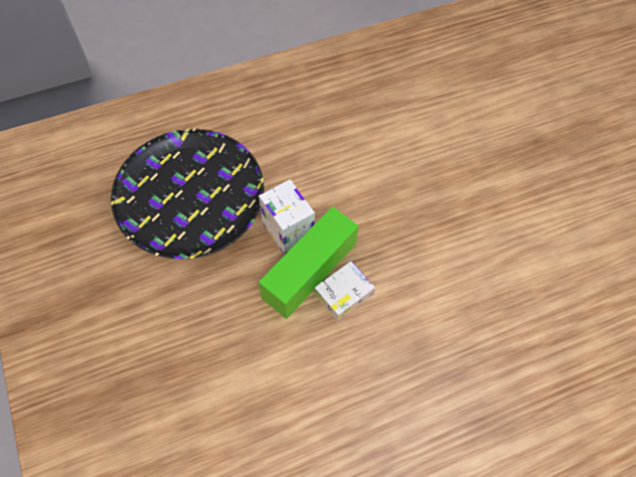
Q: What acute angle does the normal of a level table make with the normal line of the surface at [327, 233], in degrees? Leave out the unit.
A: 0
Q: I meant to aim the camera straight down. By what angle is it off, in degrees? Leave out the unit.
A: 27
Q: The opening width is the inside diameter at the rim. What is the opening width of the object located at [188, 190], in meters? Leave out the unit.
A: 0.24
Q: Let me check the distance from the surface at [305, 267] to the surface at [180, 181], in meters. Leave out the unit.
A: 0.29
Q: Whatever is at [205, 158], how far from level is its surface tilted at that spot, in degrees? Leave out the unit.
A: 0
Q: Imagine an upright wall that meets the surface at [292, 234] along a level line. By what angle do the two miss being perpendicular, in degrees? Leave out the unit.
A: 90
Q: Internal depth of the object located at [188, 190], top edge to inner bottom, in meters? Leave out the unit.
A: 0.02
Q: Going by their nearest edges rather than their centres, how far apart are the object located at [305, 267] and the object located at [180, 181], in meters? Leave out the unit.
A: 0.09
